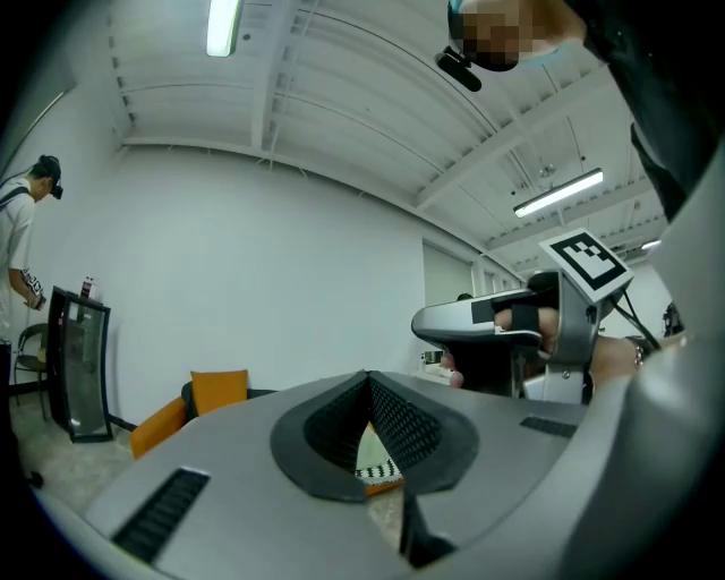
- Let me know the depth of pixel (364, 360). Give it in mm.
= 1496
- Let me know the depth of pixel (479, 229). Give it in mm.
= 2522
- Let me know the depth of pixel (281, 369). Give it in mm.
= 1165
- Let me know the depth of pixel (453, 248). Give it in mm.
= 2664
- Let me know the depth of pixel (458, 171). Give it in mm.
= 1419
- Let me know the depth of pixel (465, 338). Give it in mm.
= 114
